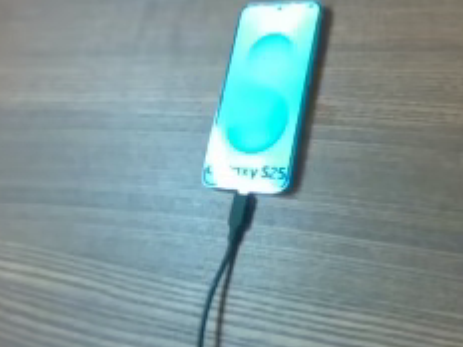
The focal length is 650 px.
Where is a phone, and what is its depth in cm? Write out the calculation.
Pixel: (252, 152)
Endpoints: (244, 191), (281, 1)
Apparent size = √((281 - 244)² + (191 - 1)²) = 194 px
True size ≈ 14.7 cm
Depth = focal length · true size / apparent size = 650 · 14.7 / 194 = 49.3 cm
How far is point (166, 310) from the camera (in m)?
0.452
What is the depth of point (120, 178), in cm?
50.1
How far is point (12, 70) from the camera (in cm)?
58.4
